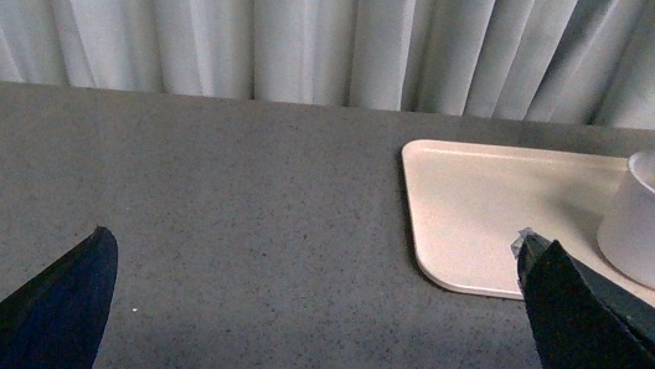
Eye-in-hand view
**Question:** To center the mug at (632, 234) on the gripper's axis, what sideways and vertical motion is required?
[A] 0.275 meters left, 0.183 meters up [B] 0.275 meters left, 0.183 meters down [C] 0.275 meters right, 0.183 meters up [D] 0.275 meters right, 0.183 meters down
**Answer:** [D] 0.275 meters right, 0.183 meters down

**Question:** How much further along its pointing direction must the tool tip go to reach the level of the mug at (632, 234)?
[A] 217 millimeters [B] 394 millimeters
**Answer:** [A] 217 millimeters

